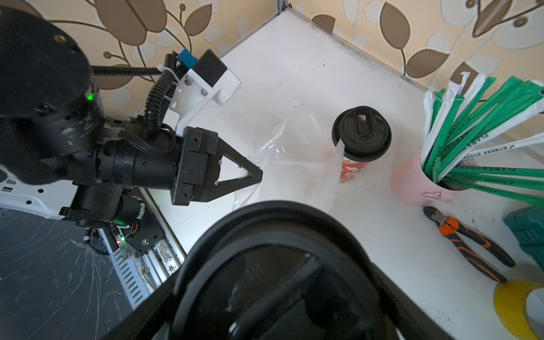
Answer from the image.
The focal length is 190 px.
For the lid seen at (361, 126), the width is 8.5 cm.
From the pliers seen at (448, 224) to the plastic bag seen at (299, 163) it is 32.4 cm.
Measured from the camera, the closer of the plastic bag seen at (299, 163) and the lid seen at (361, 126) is the lid.
